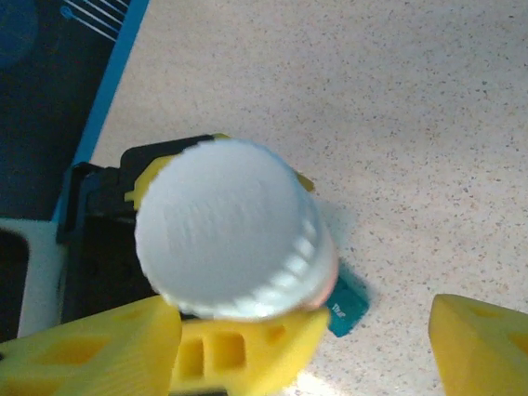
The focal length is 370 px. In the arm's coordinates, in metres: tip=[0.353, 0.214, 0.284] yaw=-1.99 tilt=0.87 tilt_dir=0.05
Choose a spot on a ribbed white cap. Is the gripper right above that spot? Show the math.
Ribbed white cap: at (228, 231)
Spot straight below the gripper: (304, 313)
Offset right in the picture ~ -0.005 m
Offset up in the picture ~ 0.018 m
Picture right, in the arm's axes = (cos(yaw), sin(yaw)) = (cos(-1.99), sin(-1.99)) = (-0.407, -0.913)
Picture up, in the arm's axes = (-sin(yaw), cos(yaw)) = (0.913, -0.407)
Move = offset right * picture right + offset up * picture up = -0.005 * (-0.407, -0.913) + 0.018 * (0.913, -0.407) = (0.018, -0.003) m
New position = tip + move = (0.353, 0.214) + (0.018, -0.003) = (0.371, 0.211) m
Distance to move = sqrt(0.018**2 + (-0.003)**2) = 0.018 m
Lined up (within 0.02 m)? 0.018 < 0.02, so yes
